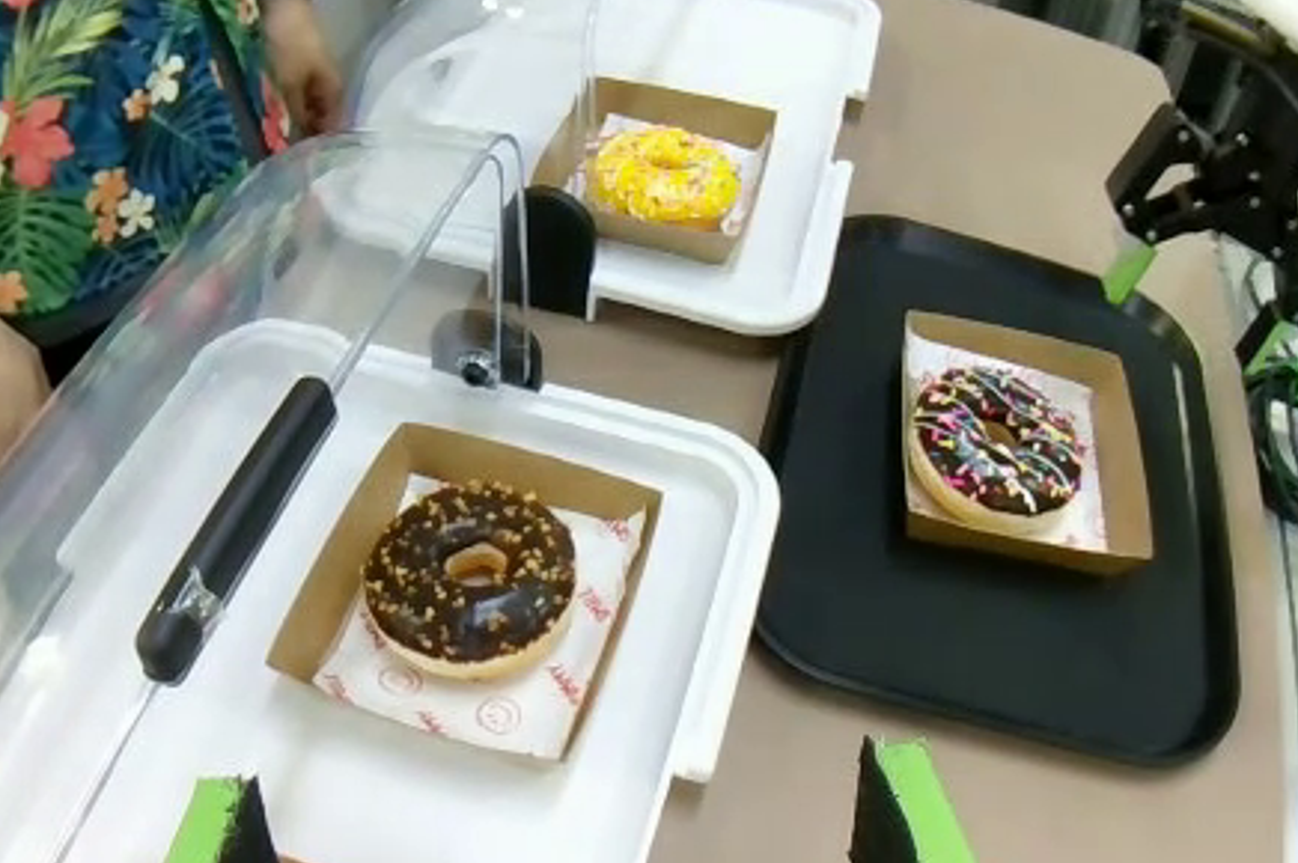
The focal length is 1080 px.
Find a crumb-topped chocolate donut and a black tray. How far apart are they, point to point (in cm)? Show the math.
Crumb-topped chocolate donut: at (474, 572), depth ≈ 46.8 cm
Black tray: at (1114, 668), depth ≈ 46.1 cm
Difference in the image plane ≈ 31.4 cm
Depth difference = 46.8 − 46.1 = 0.7 cm
Straight-line distance = √(difference in the image plane² + depth difference²) = √(31.4² + 0.7²) = 31.4 cm
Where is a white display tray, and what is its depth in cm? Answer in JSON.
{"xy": [778, 43], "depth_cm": 82.6}
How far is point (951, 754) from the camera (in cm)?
43.5
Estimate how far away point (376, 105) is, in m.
0.616
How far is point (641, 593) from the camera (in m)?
0.488
